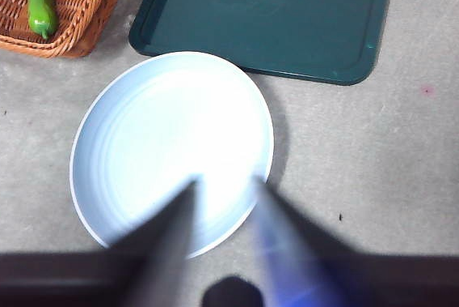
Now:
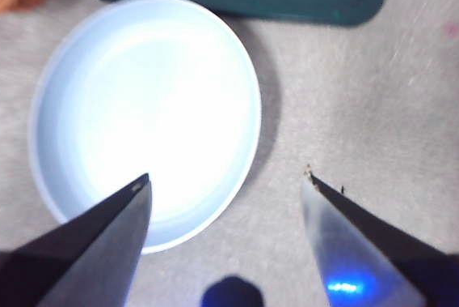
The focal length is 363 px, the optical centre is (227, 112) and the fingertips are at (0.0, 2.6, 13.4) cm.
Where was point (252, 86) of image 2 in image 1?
[266, 126]
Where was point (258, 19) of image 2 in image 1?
[272, 74]
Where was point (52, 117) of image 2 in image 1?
[90, 147]
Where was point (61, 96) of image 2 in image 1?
[99, 130]
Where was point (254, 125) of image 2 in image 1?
[266, 158]
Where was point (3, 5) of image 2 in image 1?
[65, 49]
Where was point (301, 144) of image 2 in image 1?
[306, 177]
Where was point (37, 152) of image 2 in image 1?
[73, 178]
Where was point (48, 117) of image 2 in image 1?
[86, 146]
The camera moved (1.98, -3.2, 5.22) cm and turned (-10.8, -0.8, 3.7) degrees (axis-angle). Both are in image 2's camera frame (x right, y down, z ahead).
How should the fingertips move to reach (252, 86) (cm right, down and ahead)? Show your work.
Match in image 1: (266, 126)
Lens distortion: small
Without the rotation = (266, 126) rotated by (10.8, 0.8, -3.7) degrees = (270, 54)
Disparity in y = 54 - 86 = -32 px
Pixels from centre = 54 - 112 = -58 px
Depth = (focal length * move down - pixels from centre * move ahead) / disparity = (363 * (-3.2) - (-58) * 5.22) / (-32) = (-1161.6 - (-302.76)) / (-32) = -858.84 / (-32) = 26.8 cm
Right of the camera = (x - centre x) * depth / focal length = (252 - 227) * 26.8 / 363 = 1.8 cm
Down from the camera = (y - centre y) * depth / focal length = (86 - 112) * 26.8 / 363 = -1.9 cm
Offset = (right, down, depth) - fingertips = (1.8, -1.9, 26.8) - (0.0, 2.6, 13.4) = (1.8, -4.5, 13.4) cm
Between the fingers? no
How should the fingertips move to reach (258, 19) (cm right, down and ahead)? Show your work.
Match in image 1: (272, 74)
Lens distortion: small
Without the rotation = (272, 74) rotated by (10.8, 0.8, -3.7) degrees = (274, -1)
Disparity in y = -1 - 19 = -20 px
Pixels from centre = -1 - 112 = -113 px
Depth = (focal length * move down - pixels from centre * move ahead) / disparity = (363 * (-3.2) - (-113) * 5.22) / (-20) = (-1161.6 - (-589.86)) / (-20) = -571.74 / (-20) = 28.6 cm
Right of the camera = (x - centre x) * depth / focal length = (258 - 227) * 28.6 / 363 = 2.4 cm
Down from the camera = (y - centre y) * depth / focal length = (19 - 112) * 28.6 / 363 = -7.3 cm
Offset = (right, down, depth) - fingertips = (2.4, -7.3, 28.6) - (0.0, 2.6, 13.4) = (2.4, -9.9, 15.2) cm
Between the fingers? no
